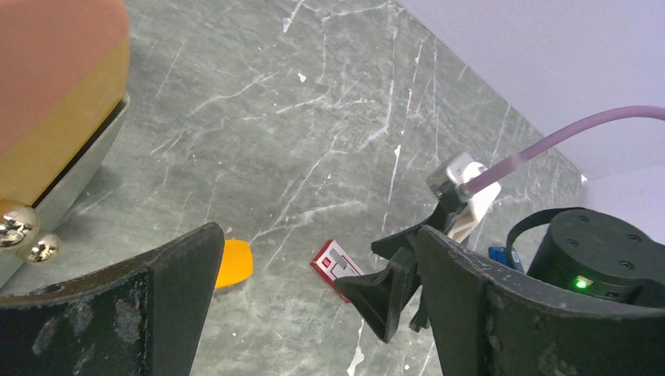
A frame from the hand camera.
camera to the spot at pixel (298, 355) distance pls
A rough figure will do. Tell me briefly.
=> 14 in or so.
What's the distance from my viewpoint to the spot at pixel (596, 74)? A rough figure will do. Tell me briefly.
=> That's 25 in.
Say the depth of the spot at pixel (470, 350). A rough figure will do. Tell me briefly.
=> The spot at pixel (470, 350) sits about 4 in away.
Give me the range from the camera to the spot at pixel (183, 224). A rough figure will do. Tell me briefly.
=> The camera is 13 in from the spot at pixel (183, 224).
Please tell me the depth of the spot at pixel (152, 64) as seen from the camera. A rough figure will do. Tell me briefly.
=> It's about 14 in away.
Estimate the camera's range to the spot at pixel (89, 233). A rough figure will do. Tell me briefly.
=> The depth is 11 in.
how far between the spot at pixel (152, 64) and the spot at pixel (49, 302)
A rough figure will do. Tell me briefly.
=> I'd say 14 in.
